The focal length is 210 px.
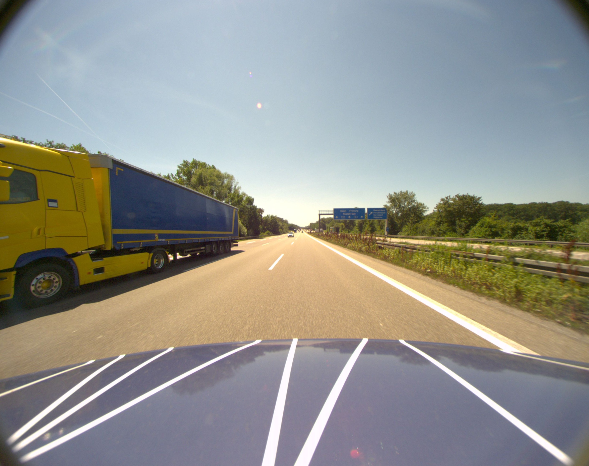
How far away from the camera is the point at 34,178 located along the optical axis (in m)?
4.76

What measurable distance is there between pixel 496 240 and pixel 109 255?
37252 millimetres

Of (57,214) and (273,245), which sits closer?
(57,214)

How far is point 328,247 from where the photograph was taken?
20319mm

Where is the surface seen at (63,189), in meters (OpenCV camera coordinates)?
(-5.99, -1.18, 5.33)

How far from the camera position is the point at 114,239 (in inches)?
263

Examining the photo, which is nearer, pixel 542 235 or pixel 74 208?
pixel 74 208

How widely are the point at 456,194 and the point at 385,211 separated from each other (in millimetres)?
24839

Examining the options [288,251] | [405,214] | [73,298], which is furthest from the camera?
[405,214]

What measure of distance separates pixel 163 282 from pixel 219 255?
8.09 meters

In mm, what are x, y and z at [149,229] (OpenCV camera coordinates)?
(-5795, -230, 8202)

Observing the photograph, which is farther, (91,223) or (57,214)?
(91,223)

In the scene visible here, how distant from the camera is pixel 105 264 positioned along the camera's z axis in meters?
6.36

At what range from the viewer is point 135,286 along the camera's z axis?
6.97 m

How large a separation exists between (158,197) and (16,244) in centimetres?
471

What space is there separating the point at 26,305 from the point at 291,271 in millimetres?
7567

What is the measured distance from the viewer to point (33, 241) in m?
4.72

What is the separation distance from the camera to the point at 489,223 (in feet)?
100

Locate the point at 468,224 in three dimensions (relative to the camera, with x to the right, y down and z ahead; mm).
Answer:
(28779, -1771, 34504)

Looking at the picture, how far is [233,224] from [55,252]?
13.5 m

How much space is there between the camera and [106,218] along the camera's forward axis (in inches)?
260

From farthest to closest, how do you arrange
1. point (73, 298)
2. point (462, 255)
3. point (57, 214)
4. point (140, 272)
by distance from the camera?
point (140, 272), point (462, 255), point (73, 298), point (57, 214)

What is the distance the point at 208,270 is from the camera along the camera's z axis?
976cm
